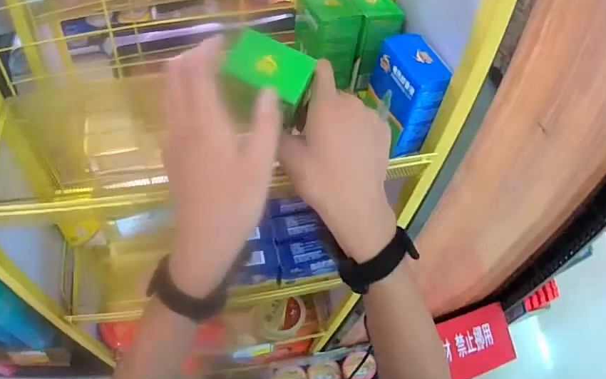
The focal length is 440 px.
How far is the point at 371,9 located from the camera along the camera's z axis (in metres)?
0.416

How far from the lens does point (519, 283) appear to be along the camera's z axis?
108.7cm

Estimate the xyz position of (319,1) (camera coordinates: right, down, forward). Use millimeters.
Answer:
(21, -191, 420)

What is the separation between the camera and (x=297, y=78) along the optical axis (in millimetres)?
345

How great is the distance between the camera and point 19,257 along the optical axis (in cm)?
46.7

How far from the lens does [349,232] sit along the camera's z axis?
1.139ft

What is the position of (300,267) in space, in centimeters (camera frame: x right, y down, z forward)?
(-0.1, 11.5, 63.8)

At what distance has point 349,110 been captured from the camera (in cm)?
35.8

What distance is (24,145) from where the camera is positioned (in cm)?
48.6

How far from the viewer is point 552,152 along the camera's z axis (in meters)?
0.562

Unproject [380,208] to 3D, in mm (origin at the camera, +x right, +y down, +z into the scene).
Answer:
(64, 17, 359)

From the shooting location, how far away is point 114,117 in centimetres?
84.8
